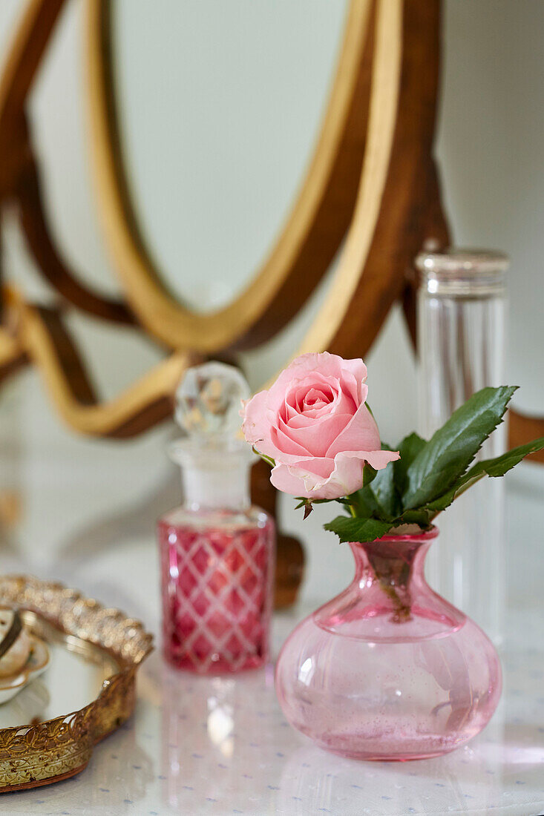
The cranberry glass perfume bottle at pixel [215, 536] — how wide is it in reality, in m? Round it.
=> ~0.05 m
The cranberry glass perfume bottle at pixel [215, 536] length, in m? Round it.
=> ~0.14 m
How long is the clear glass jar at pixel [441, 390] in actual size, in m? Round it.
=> ~0.18 m
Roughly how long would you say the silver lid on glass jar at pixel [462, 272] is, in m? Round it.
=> ~0.04 m
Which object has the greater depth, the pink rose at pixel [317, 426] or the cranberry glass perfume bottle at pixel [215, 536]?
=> The cranberry glass perfume bottle
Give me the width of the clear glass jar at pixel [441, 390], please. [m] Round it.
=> ~0.04 m
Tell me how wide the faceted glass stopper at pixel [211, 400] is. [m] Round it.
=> ~0.03 m
